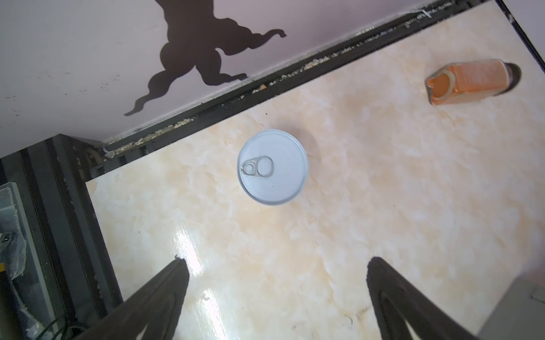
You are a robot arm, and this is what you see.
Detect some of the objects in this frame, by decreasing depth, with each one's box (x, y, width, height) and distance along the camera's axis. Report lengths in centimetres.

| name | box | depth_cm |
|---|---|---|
| orange plastic bottle | [425, 59, 96, 46] | 25.4 |
| silver tin can | [237, 130, 72, 75] | 19.8 |

